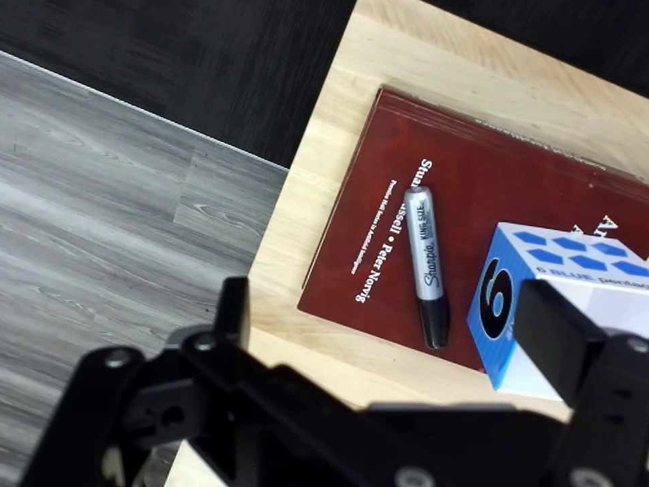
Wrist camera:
Question: What depth does the camera see pixel 178,312 at? (in centimeters)
Answer: 151.2

Question: Checking: how far is the marker near 426,261 from the book near 478,182? (in centimeters)
Answer: 7.1

Question: What's nearer the camera in this picture, the marker near 426,261 or pixel 167,228?
Answer: marker near 426,261

Question: Which is closest to the camera between the book near 478,182 and pixel 583,283?
Answer: pixel 583,283

Question: Which of pixel 614,21 and pixel 533,375 is at the front, depth-wise?
Answer: pixel 533,375

Question: What depth would a depth sensor at the camera report for pixel 637,103? (in centimeters)
Answer: 39.4

Question: What's the depth to pixel 57,111? (in centimeters)
Answer: 127.8

Question: Distance of pixel 533,375 relative to pixel 583,283? (in centimeters)
Answer: 7.1

